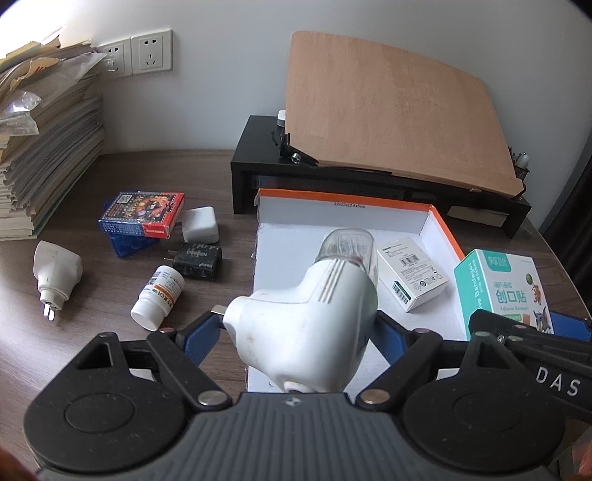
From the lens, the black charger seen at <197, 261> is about 262 millimetres away.
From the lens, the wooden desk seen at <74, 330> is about 203 millimetres away.
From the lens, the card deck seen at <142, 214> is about 258 millimetres away.
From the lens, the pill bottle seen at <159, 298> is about 217 millimetres away.
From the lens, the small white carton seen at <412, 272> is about 268 millimetres away.
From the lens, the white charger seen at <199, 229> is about 290 millimetres away.
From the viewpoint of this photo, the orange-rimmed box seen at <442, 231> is 303 millimetres away.
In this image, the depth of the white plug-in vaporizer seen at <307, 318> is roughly 101 millimetres.
